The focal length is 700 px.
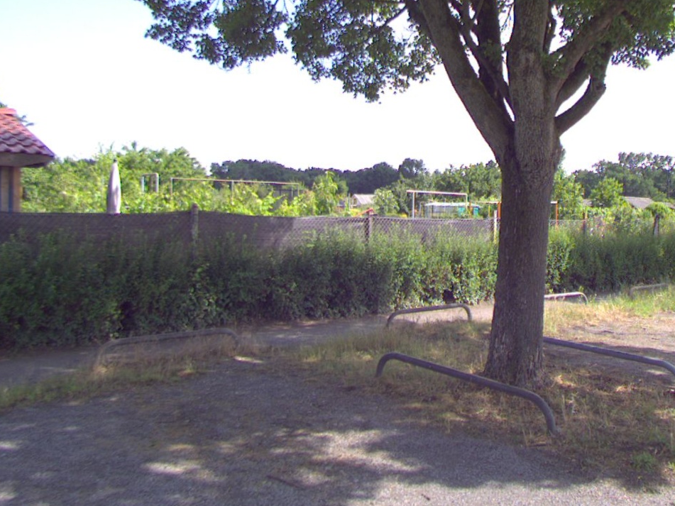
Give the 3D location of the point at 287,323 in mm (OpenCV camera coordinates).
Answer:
(-678, 940, 10033)

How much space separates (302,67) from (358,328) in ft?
11.4

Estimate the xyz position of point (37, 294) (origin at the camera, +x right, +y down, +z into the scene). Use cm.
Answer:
(-331, 44, 813)

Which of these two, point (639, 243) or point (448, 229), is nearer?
point (448, 229)

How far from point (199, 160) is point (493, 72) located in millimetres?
38166

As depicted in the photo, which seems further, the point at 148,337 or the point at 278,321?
the point at 278,321

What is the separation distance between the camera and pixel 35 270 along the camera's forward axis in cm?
830

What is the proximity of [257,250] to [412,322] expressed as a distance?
2.46 m

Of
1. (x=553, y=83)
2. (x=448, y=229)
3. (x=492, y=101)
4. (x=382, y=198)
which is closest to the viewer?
(x=553, y=83)

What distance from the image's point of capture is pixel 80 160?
2980 centimetres

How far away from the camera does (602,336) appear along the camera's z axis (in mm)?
8612

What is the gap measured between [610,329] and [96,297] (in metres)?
6.56

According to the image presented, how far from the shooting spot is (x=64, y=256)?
869cm

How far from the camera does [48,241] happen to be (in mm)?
8522

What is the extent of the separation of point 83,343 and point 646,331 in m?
6.99

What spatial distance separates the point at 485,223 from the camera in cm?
4406

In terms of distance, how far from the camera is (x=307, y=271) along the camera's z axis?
34.1 ft

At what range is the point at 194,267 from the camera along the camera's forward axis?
9686mm

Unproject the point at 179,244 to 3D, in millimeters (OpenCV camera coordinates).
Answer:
(-2101, -114, 9656)

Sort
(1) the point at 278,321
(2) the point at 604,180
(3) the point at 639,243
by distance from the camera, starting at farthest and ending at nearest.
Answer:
1. (2) the point at 604,180
2. (3) the point at 639,243
3. (1) the point at 278,321

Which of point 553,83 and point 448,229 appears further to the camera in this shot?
point 448,229

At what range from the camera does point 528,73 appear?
529 centimetres

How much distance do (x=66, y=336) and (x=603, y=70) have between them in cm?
647
